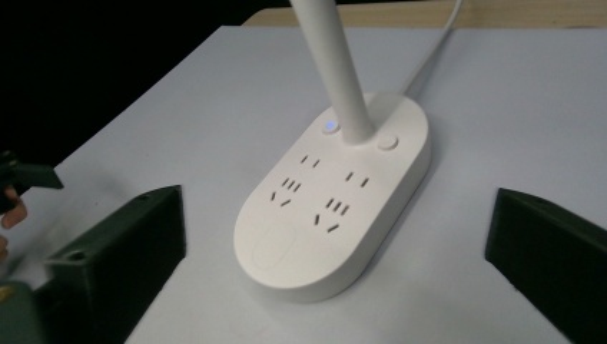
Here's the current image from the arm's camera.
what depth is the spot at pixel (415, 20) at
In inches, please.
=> 14.3 in.
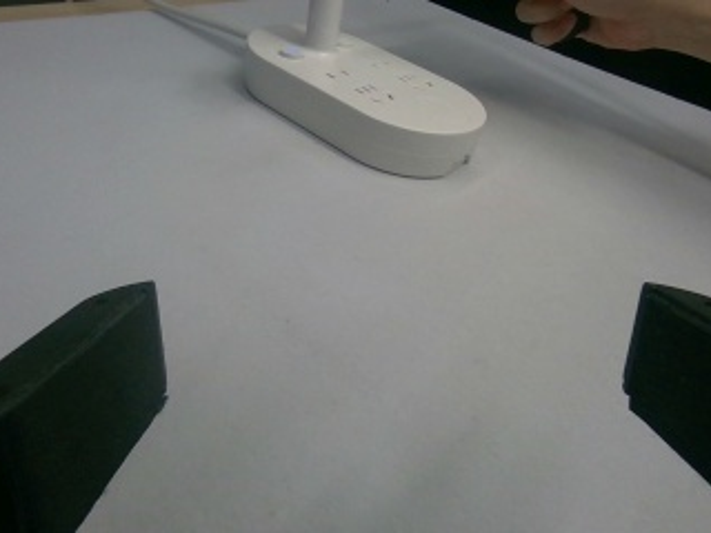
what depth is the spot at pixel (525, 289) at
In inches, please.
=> 9.2 in.
